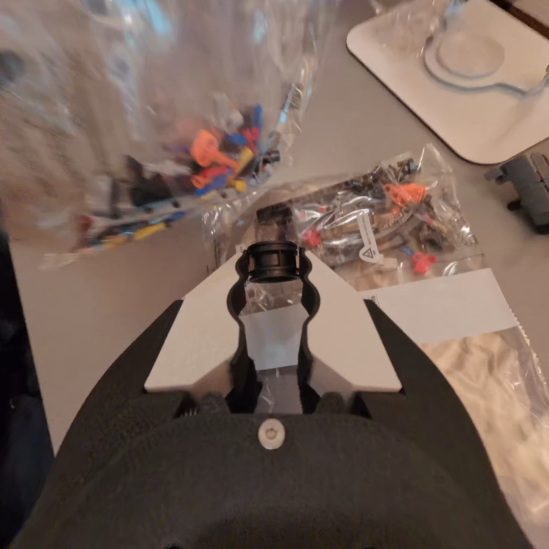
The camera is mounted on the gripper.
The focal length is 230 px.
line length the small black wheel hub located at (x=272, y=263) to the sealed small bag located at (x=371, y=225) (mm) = 92
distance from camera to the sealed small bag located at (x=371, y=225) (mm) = 176
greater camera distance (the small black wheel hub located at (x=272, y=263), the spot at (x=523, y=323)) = spot at (x=523, y=323)
